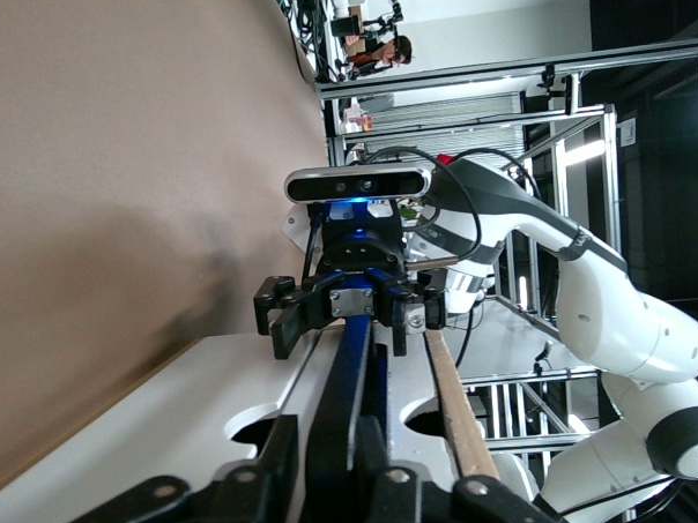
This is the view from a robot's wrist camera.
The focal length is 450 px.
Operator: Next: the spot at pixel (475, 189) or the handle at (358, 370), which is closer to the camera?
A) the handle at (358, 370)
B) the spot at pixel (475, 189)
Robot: A)
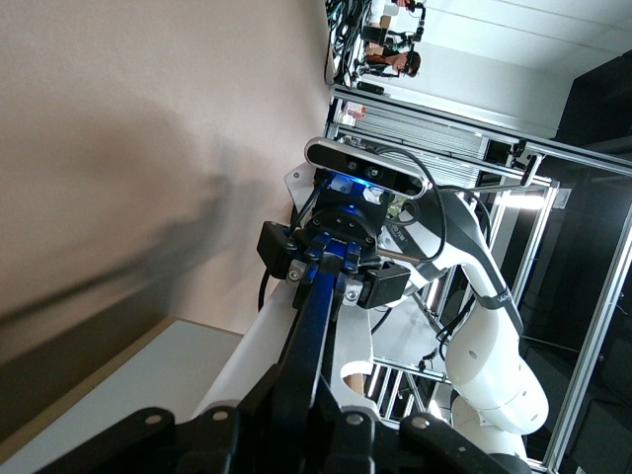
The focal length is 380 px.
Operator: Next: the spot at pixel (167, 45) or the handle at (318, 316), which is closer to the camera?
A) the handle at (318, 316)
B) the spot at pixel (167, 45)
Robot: A)
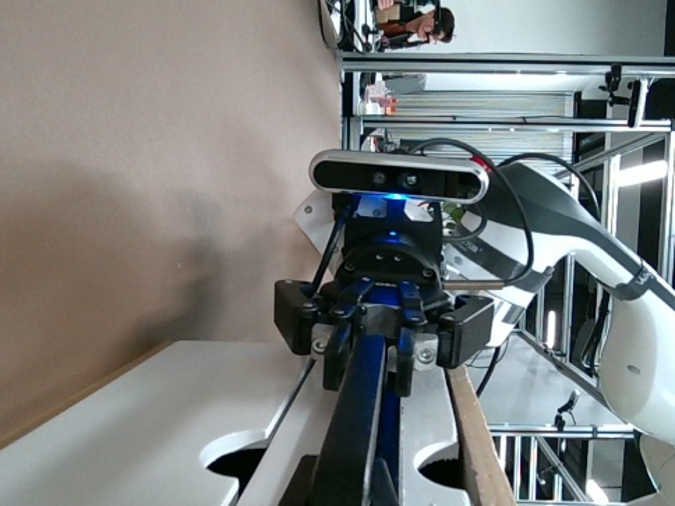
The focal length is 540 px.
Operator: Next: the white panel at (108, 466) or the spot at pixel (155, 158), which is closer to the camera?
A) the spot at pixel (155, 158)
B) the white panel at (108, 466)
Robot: B)
